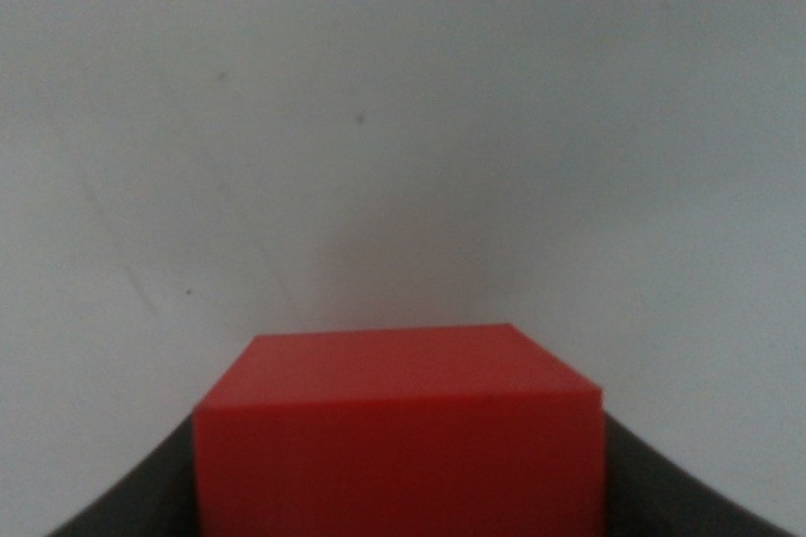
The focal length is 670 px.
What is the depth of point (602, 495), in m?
0.09
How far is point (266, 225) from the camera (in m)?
0.14
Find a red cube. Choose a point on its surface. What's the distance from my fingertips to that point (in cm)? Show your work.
Where the fingertips would meet: pixel (398, 434), depth ≈ 11.9 cm
Red cube: pixel (397, 433), depth ≈ 9.4 cm
Ahead = object depth - fingertip depth = 9.4 - 11.9 = -2.5 cm
Right of the fingertips ≈ -0.1 cm
Down from the fingertips ≈ -0.6 cm
Distance = √(ahead² + right² + down²) = √((-2.5)² + (-0.1)² + (-0.6)²) = 2.6 cm
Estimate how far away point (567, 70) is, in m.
0.14
